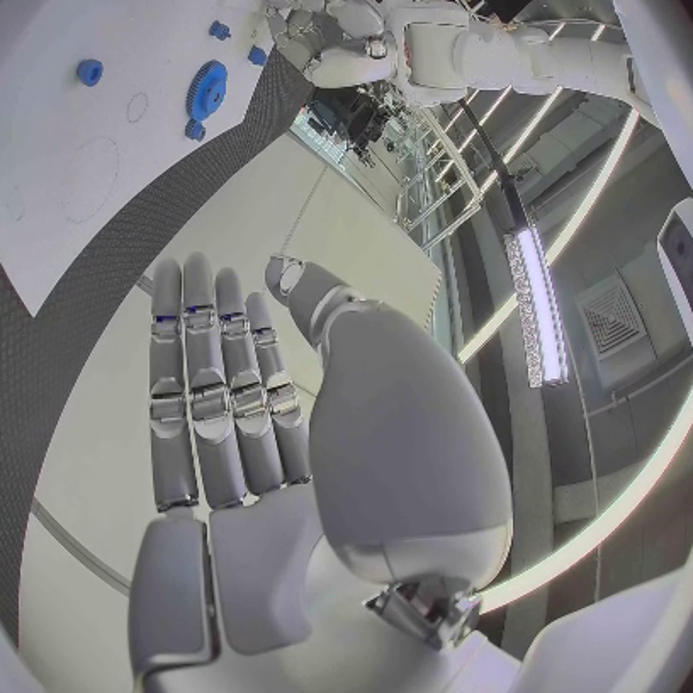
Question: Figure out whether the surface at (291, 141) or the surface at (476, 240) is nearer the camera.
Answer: Looks like the surface at (291, 141).

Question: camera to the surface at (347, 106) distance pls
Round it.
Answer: Around 1.4 m.

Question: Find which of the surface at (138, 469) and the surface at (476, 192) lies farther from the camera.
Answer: The surface at (476, 192) lies farther out.

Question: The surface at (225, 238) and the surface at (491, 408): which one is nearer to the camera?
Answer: the surface at (225, 238)

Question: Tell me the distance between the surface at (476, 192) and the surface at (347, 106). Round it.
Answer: Straight line: 1.1 m.

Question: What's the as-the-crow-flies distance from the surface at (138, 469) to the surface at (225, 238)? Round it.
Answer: The distance is about 1.0 m.

